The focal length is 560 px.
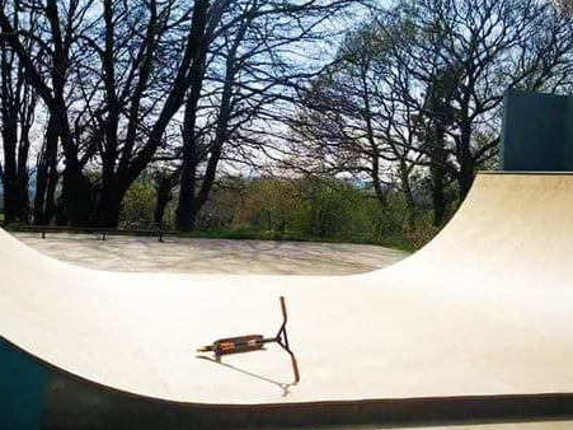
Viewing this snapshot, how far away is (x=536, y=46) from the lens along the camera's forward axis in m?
19.2

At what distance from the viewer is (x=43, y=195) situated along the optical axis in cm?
1631

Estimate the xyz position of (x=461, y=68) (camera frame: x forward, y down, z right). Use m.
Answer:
(19.86, -5.26, 6.27)

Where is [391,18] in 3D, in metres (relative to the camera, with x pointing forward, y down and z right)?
(18.43, -6.56, 3.51)

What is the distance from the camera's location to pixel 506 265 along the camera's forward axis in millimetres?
6789

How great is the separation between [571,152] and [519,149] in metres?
1.02

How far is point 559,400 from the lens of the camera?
346cm

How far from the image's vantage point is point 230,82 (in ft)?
48.2

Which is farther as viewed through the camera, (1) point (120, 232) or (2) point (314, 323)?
(1) point (120, 232)

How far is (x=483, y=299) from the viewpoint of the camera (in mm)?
6119

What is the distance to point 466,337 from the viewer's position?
15.4ft

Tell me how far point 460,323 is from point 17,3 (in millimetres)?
13133

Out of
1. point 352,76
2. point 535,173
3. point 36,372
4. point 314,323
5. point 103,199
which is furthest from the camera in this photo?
point 352,76

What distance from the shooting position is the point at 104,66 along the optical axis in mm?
14180

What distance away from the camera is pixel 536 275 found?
249 inches

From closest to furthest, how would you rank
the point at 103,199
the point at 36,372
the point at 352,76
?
1. the point at 36,372
2. the point at 103,199
3. the point at 352,76

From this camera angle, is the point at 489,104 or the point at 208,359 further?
the point at 489,104

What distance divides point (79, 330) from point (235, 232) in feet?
31.1

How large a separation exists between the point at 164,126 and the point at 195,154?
3.56 feet

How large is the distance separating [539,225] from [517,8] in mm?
14462

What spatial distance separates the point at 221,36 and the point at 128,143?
12.4 ft

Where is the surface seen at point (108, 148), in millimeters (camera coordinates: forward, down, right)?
(14786, -1768, -4679)

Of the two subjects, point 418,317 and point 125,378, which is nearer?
point 125,378
